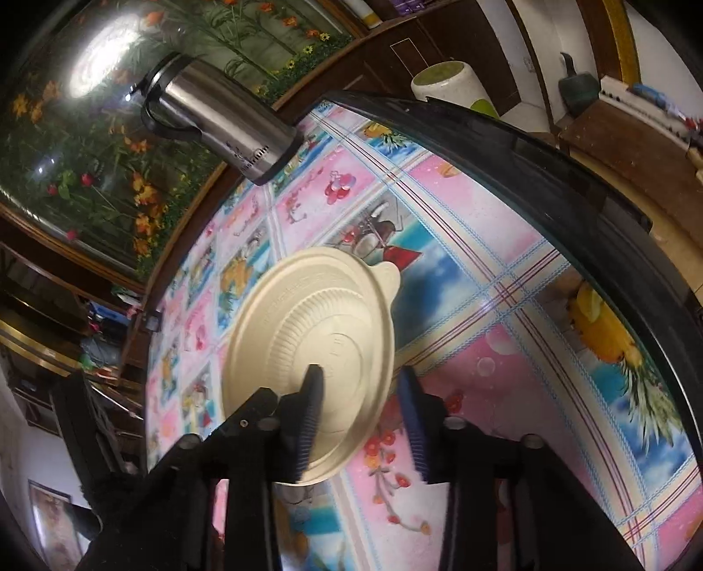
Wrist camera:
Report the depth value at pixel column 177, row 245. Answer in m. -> 1.177 m
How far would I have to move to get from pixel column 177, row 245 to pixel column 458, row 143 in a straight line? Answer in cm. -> 144.9 cm
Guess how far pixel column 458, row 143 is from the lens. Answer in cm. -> 18.7 cm
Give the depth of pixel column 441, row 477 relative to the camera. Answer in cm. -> 6.6 cm
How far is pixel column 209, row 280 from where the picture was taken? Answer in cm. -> 41.6 cm
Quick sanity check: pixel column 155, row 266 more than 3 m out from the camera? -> nope
